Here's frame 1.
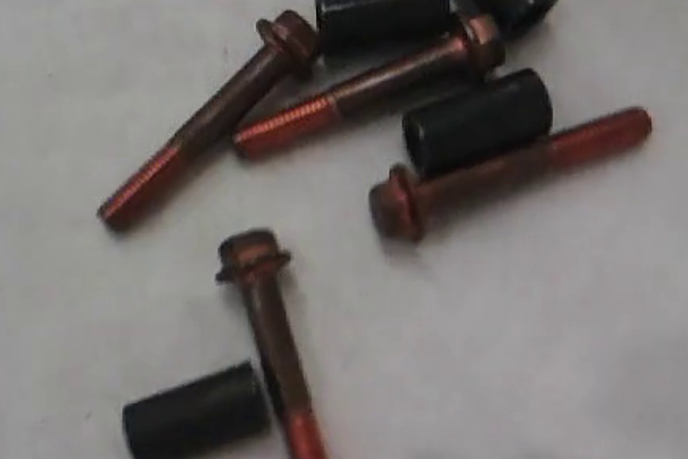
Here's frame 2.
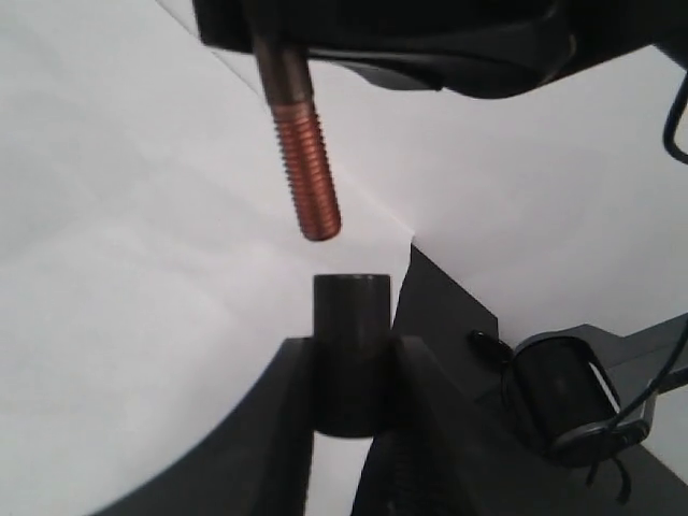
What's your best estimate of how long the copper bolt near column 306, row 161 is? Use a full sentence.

Based on the photo, the length of the copper bolt near column 306, row 161 is estimated at 4.4 cm.

